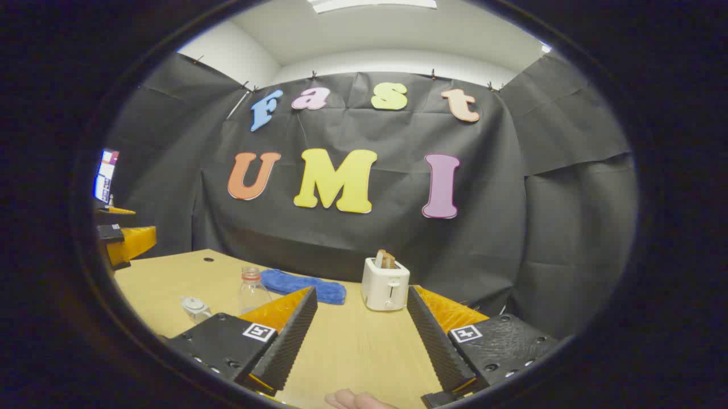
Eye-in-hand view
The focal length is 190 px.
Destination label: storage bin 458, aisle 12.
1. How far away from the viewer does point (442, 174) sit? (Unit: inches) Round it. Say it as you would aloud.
twenty-six inches
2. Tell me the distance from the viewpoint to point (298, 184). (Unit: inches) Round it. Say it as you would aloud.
thirty-two inches
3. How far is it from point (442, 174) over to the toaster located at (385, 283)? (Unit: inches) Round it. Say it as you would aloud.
twenty inches
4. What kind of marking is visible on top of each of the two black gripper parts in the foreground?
Each part bears a square black-and-white fiducial marker.
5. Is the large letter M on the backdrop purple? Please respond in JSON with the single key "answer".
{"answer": "no"}
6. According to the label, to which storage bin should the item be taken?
The item should be taken to storage bin 458.
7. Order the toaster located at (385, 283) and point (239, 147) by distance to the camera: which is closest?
the toaster located at (385, 283)
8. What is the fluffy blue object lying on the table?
It appears to be a piece of blue cloth, such as a towel.
